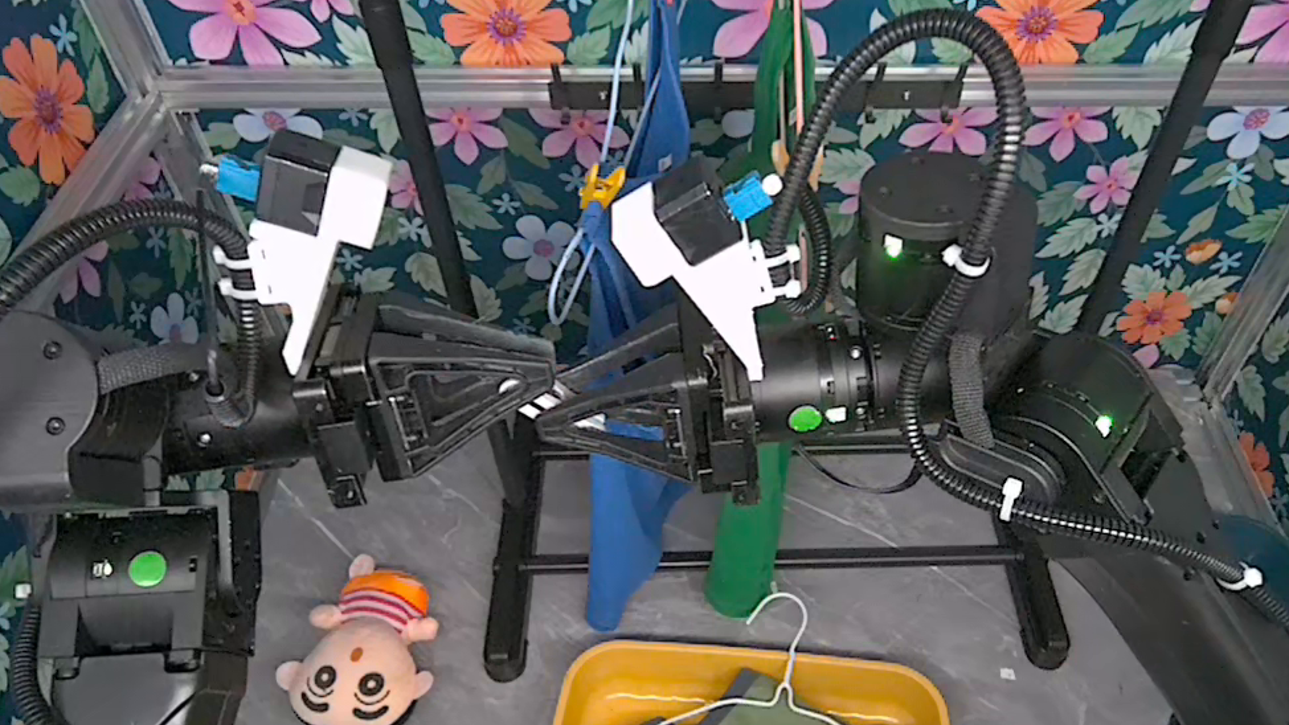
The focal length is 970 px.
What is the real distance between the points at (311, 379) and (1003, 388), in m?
0.29
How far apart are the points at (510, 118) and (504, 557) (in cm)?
45.6
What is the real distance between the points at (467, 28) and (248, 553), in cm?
65.5
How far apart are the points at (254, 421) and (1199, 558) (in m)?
0.41
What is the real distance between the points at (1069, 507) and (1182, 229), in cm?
85.4
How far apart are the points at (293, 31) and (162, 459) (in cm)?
68.9
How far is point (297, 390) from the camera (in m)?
0.39
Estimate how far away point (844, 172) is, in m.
1.05
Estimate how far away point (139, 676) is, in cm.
40.0
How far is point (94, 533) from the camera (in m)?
0.42
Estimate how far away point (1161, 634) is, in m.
0.44
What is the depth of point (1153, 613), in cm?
42.7
